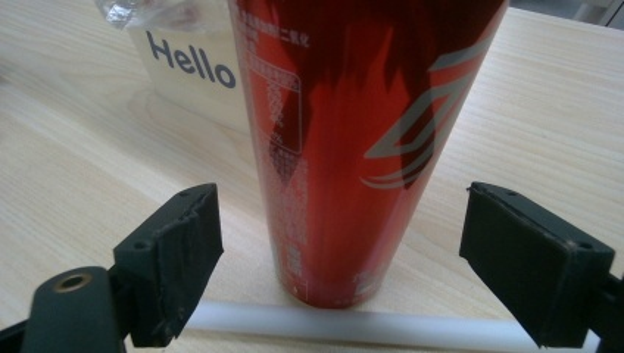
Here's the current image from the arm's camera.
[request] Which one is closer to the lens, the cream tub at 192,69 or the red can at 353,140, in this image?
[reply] red can
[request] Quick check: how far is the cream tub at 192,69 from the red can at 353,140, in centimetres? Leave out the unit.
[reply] 15.9
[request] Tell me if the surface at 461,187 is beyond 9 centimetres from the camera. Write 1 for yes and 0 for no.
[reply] 1
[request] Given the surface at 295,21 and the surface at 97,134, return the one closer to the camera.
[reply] surface at 295,21
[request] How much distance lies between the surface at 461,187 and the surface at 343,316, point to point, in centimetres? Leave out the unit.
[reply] 11.2
